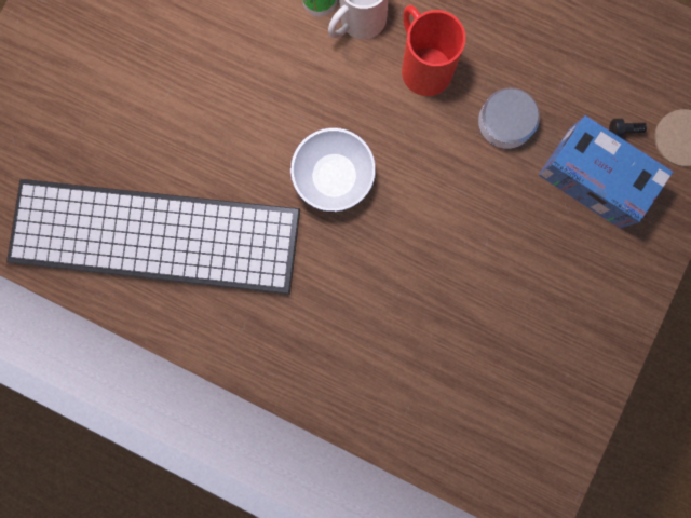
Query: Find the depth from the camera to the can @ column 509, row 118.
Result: 85.2 cm
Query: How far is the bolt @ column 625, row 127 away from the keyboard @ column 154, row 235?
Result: 72.1 cm
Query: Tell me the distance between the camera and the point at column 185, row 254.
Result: 86.6 cm
